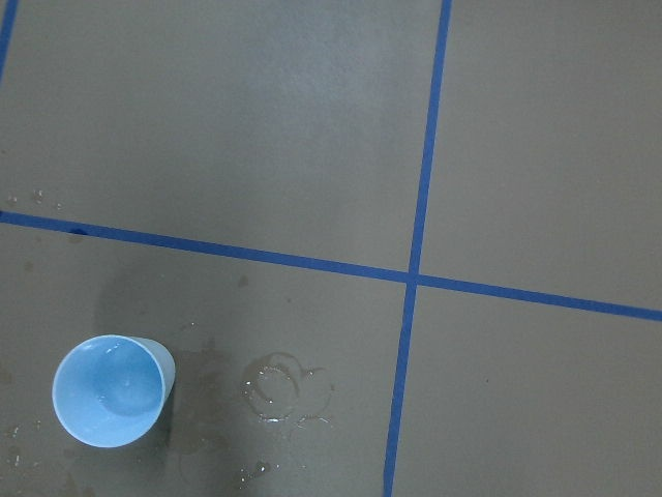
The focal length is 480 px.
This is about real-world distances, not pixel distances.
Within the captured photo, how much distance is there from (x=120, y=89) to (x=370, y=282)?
0.289 m

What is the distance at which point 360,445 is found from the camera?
16.85 inches

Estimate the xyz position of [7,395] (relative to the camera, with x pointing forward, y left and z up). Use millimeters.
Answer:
(403, 274, -126)

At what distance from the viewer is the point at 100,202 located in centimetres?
42.5

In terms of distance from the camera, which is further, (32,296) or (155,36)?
(155,36)

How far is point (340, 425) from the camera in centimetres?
42.8

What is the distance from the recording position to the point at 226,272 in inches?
16.93

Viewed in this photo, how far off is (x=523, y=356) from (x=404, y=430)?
13.2cm

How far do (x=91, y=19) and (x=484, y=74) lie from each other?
1.236 feet

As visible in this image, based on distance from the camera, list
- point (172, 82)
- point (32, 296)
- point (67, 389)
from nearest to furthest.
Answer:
point (67, 389) → point (32, 296) → point (172, 82)

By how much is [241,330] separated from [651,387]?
397 millimetres

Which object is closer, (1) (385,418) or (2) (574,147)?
(1) (385,418)

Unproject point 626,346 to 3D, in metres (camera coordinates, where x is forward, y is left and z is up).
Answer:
(0.463, -0.287, -0.097)

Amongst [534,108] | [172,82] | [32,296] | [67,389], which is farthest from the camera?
[534,108]

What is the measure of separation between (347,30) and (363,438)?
1.258 ft

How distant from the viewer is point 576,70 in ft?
1.584

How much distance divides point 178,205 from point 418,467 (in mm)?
321

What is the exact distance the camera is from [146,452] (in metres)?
0.410

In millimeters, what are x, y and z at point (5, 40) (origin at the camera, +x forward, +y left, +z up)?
(429, 295, 186)

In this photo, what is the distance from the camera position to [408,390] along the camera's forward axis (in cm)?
43.7

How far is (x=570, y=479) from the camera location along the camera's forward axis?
44.5 cm

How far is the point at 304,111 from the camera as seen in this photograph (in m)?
0.451

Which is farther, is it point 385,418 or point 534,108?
point 534,108
